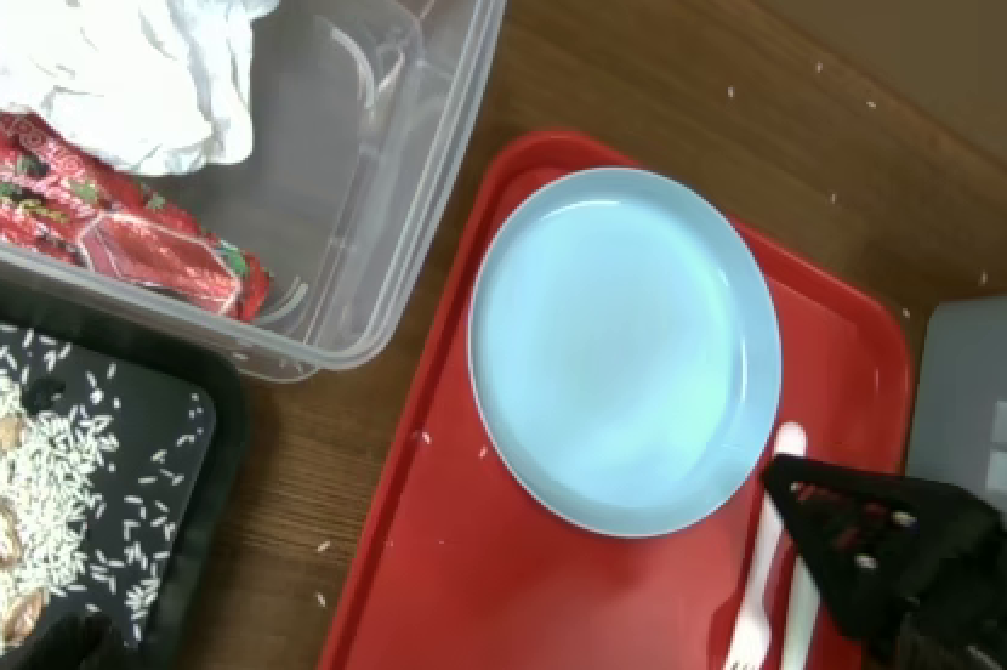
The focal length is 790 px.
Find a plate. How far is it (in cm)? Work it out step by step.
Pixel: (622, 314)
Opposite edges: (624, 171), (624, 535)
Apparent span = 535 - 171 = 364 px
True span: about 18.3 cm
Distance from the camera = focal length * true span / apparent span = 790 * 18.3 / 364 = 39.7 cm
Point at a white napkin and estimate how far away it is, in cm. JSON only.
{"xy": [88, 30], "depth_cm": 28.2}
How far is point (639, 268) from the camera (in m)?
0.415
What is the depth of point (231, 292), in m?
0.320
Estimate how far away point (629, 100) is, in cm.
43.1
